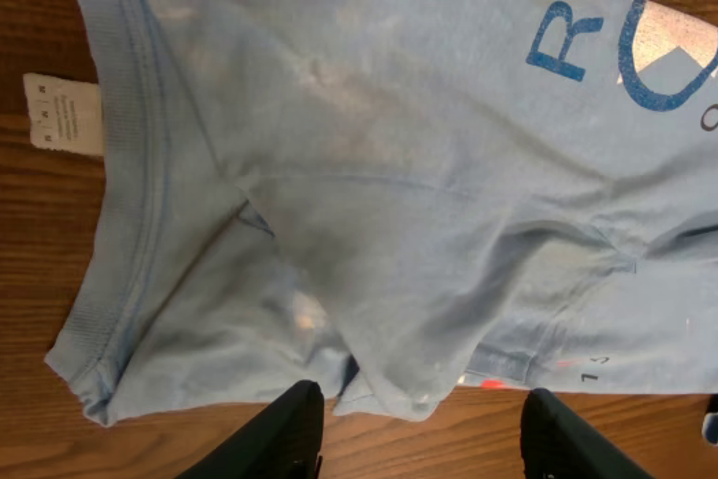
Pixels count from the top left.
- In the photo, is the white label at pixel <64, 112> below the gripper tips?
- No.
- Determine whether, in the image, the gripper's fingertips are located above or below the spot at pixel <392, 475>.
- Above.
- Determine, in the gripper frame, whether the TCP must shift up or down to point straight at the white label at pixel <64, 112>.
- Up.
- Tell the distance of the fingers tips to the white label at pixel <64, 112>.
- About 17.0cm.
